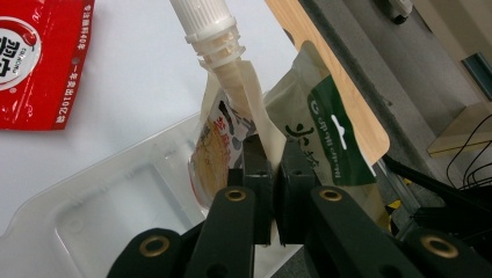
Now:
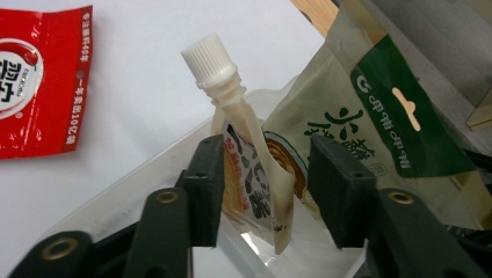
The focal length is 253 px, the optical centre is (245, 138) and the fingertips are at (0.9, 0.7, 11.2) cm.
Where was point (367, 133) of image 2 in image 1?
[315, 147]
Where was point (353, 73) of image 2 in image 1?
[309, 97]
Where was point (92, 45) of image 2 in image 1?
[90, 35]
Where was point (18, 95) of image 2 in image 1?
[14, 72]
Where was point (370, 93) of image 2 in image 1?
[319, 115]
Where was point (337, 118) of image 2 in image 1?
[294, 131]
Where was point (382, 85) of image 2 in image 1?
[326, 110]
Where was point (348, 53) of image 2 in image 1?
[306, 82]
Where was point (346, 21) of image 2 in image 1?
[306, 58]
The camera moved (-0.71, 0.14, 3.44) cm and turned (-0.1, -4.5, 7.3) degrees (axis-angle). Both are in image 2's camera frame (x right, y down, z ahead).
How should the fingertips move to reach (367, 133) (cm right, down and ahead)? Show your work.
In image 1: (315, 147)
Lens distortion: small
Corrected for the turn = (315, 147) rotated by (0.1, 4.5, -7.3) degrees = (337, 136)
Parallax in x = 337 - 367 = -30 px
Pixels from centre = 337 - 245 = 92 px
Depth = (focal length * move right - pixels from centre * move ahead) / parallax = (253 * (-0.71) - 92 * 3.44) / (-30) = (-179.63 - 316.48) / (-30) = -496.11 / (-30) = 16.5 cm
Right of the camera = (x - centre x) * depth / focal length = (367 - 245) * 16.5 / 253 = 8.0 cm
Down from the camera = (y - centre y) * depth / focal length = (133 - 138) * 16.5 / 253 = -0.3 cm
From the fingertips = (right, down, depth) - fingertips = (8.0, -0.3, 16.5) - (0.9, 0.7, 11.2) = (7.1, -1.0, 5.3) cm
Between the fingers? no
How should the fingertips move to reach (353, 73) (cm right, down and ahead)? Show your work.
In image 1: (309, 97)
Lens distortion: small
Corrected for the turn = (309, 97) rotated by (0.1, 4.5, -7.3) degrees = (325, 86)
Parallax in x = 325 - 353 = -28 px
Pixels from centre = 325 - 245 = 80 px
Depth = (focal length * move right - pixels from centre * move ahead) / parallax = (253 * (-0.71) - 80 * 3.44) / (-28) = (-179.63 - 275.2) / (-28) = -454.83 / (-28) = 16.2 cm
Right of the camera = (x - centre x) * depth / focal length = (353 - 245) * 16.2 / 253 = 6.9 cm
Down from the camera = (y - centre y) * depth / focal length = (73 - 138) * 16.2 / 253 = -4.2 cm
From the fingertips = (right, down, depth) - fingertips = (6.9, -4.2, 16.2) - (0.9, 0.7, 11.2) = (6.0, -4.9, 5.0) cm
Between the fingers? no
